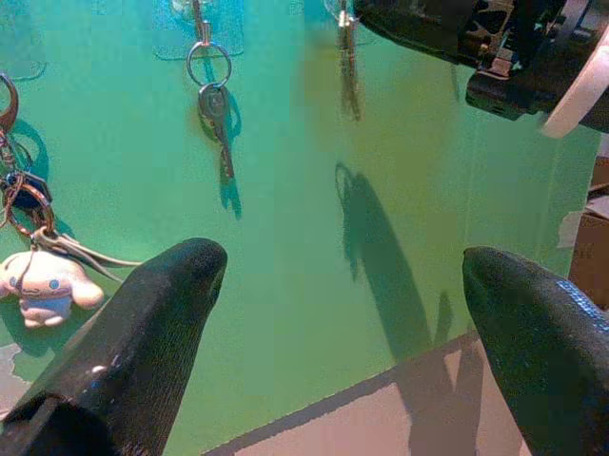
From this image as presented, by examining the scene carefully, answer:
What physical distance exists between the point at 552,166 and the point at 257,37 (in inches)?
11.82

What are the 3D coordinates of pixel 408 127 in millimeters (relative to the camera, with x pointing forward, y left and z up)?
(258, -67, 66)

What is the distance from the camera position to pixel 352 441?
0.367 meters

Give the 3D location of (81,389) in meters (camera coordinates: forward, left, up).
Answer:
(0.054, 0.032, -0.023)

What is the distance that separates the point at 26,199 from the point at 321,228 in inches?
6.21

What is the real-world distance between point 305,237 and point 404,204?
0.082 metres

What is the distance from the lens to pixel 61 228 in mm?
181

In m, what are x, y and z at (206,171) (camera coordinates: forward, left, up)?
(0.205, 0.054, 0.029)

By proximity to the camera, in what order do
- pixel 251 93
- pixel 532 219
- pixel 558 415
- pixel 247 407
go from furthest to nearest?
pixel 532 219 → pixel 247 407 → pixel 251 93 → pixel 558 415

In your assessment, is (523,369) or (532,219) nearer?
(523,369)

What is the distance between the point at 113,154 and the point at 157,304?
14.0cm

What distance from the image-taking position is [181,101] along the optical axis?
188 mm

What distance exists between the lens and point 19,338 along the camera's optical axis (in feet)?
0.612

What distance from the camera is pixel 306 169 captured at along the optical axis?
23.4 centimetres

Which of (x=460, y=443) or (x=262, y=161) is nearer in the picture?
(x=262, y=161)

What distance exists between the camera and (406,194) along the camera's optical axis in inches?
10.97

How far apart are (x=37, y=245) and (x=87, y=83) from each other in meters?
0.077

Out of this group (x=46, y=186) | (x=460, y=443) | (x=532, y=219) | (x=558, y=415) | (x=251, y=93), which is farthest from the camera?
(x=460, y=443)

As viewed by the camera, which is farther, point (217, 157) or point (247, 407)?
point (247, 407)

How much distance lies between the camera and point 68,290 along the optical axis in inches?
6.88

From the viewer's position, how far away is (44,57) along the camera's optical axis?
15.9 cm

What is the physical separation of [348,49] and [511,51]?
96 millimetres

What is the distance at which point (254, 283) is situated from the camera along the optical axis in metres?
0.243
